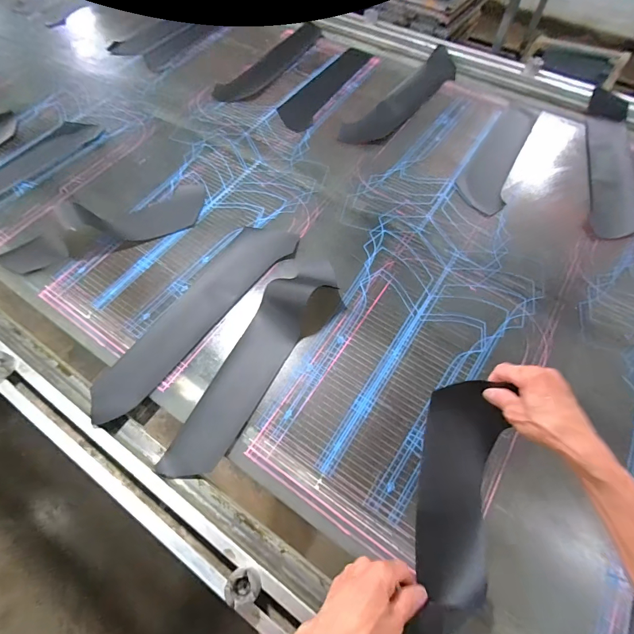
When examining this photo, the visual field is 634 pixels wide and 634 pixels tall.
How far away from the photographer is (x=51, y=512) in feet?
3.716

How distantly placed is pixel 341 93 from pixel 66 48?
32.82 inches

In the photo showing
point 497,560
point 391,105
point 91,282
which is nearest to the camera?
point 497,560

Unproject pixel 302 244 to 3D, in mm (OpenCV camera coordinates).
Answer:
(-30, -146, 711)

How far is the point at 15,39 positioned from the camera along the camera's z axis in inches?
41.92

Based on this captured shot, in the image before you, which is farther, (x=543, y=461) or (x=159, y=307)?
(x=159, y=307)

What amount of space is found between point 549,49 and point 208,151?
7.551 feet

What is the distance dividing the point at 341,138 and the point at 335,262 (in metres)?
0.371

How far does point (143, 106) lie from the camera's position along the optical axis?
2.967ft

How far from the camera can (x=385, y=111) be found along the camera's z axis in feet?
2.945

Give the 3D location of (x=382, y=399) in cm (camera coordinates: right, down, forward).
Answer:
(10.6, 13.3, 56.8)

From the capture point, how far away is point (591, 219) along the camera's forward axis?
751mm

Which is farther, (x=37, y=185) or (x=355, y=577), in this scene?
(x=37, y=185)

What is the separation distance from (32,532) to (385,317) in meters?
1.293

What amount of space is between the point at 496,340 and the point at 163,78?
1067mm

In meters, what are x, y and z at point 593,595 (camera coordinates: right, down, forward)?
(0.347, 0.350, 0.443)

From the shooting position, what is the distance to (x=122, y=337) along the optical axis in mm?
611

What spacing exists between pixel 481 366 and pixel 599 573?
29.5 cm

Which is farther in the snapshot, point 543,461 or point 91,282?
point 91,282

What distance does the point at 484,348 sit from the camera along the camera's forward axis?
607 millimetres

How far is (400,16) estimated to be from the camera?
182.2 cm

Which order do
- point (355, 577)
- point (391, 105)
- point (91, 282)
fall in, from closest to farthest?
point (355, 577) < point (91, 282) < point (391, 105)

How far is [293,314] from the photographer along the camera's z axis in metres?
0.618
